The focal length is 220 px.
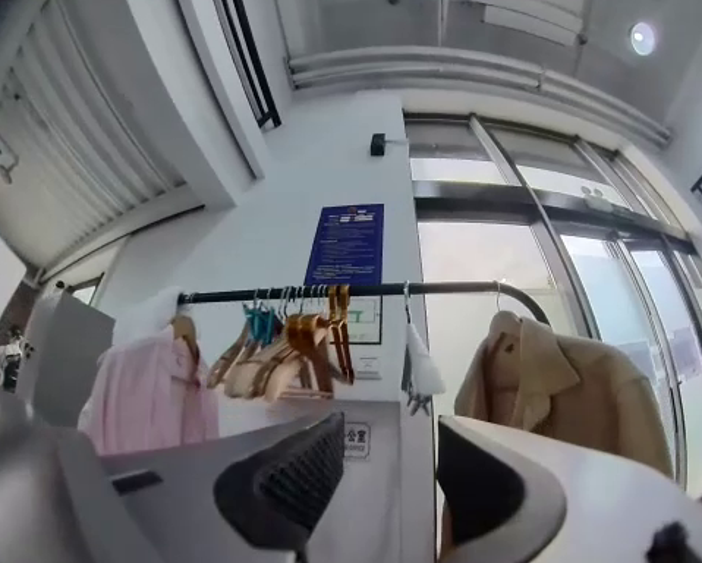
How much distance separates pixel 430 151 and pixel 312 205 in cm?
175.7

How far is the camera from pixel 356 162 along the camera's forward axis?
1.309 meters

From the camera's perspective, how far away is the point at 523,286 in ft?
3.412

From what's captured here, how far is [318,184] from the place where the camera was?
124.7 cm

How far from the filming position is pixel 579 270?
0.964 meters

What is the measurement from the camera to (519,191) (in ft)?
4.167

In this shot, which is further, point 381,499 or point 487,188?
point 487,188

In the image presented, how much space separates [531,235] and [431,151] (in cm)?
146.7

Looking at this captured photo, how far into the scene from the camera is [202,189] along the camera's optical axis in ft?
4.163

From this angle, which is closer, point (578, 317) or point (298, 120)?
point (578, 317)

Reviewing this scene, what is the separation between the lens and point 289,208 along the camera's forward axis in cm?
117.6

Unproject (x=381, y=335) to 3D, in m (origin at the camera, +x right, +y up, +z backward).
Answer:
(0.097, -0.172, -0.692)

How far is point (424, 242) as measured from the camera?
133.0 centimetres

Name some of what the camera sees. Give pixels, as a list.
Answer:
- white hanger (422, 370)

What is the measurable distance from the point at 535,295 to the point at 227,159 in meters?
1.999

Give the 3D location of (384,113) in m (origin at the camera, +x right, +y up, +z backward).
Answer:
(0.250, 1.501, -1.749)

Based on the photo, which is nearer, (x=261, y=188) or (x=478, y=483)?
(x=478, y=483)

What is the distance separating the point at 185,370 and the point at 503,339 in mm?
737
